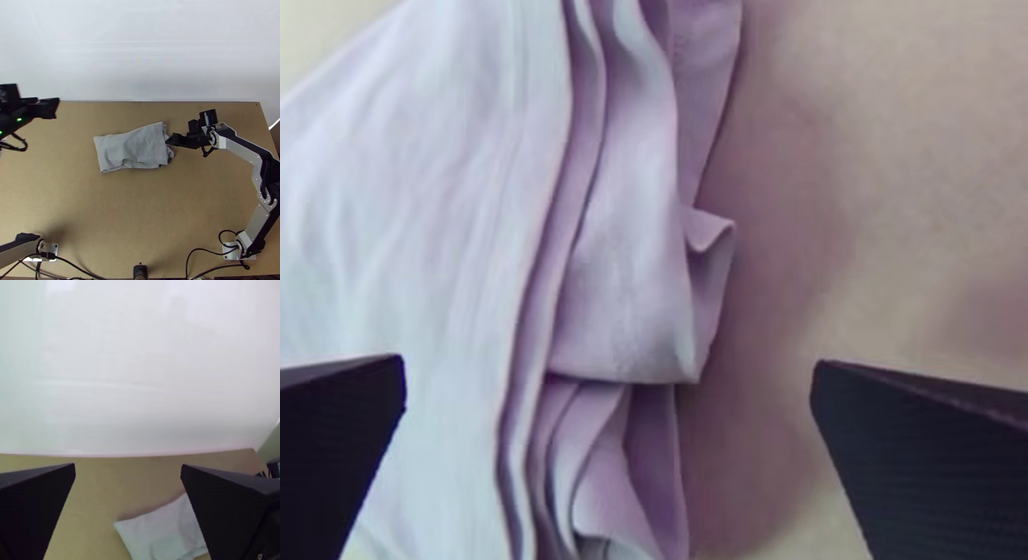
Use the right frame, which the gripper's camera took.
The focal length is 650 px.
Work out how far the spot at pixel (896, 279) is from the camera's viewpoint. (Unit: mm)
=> Estimated at 132 millimeters.
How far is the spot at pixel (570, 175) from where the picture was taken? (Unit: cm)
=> Its depth is about 13.2 centimeters.
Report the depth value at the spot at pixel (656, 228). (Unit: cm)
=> The depth is 13.2 centimeters.
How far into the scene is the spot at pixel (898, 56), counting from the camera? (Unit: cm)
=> Roughly 13.6 centimeters from the viewpoint.
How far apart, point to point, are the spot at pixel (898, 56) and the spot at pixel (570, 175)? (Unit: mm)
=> Straight line: 79 millimeters.
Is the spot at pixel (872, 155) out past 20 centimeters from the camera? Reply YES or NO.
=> NO
